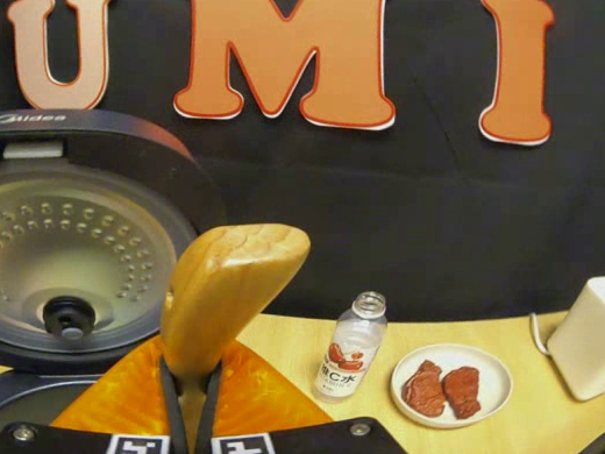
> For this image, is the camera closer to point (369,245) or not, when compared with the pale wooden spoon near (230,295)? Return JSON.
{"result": false}
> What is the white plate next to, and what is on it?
The white plate is next to a clear bottle, and two reddish-brown pieces of food are on it.
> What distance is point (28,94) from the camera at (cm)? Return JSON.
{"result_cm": 58.4}
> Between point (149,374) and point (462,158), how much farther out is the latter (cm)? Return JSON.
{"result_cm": 47.7}
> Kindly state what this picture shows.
The picture shows a gripper holding a wooden utensil over a table with an open rice cooker, a bottle and a plate of food.
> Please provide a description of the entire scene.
A gripper with orange fingers holds a wooden utensil above a light wooden table, with an open rice cooker on the left. A clear bottle, a white plate with two reddish-brown pieces of food and part of a white object are also on the table. Behind them is a dark backdrop with large orange letters.
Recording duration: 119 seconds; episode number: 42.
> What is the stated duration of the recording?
119 seconds
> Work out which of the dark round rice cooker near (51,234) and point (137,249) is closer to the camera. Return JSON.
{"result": "dark round rice cooker near (51,234)"}
